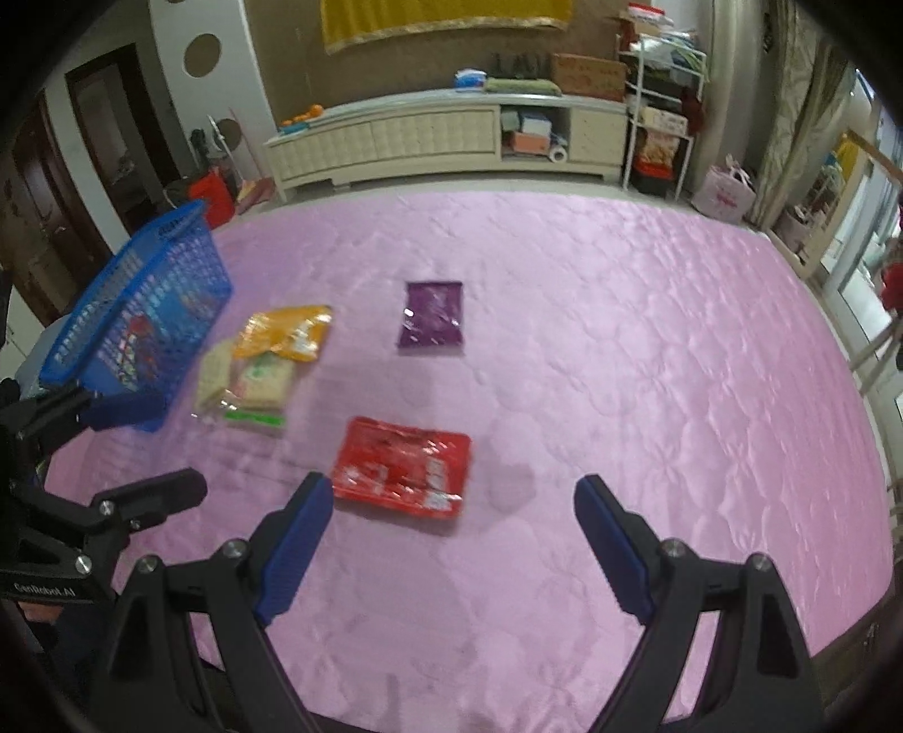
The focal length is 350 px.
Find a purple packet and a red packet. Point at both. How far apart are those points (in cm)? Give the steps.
Purple packet: at (431, 318), depth ≈ 30.1 cm
Red packet: at (403, 468), depth ≈ 22.2 cm
Difference across the image ≈ 11.3 cm
Depth difference = 30.1 - 22.2 = 7.9 cm
Straight-line distance = sqrt(difference across the image^2 + depth difference^2) = sqrt(11.3^2 + 7.9^2) = 13.8 cm
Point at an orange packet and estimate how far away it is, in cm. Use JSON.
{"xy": [288, 333], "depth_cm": 28.5}
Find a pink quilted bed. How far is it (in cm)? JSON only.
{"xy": [621, 367], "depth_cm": 26.0}
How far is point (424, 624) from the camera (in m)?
0.171
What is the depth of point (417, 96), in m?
1.141
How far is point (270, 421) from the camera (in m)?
0.251
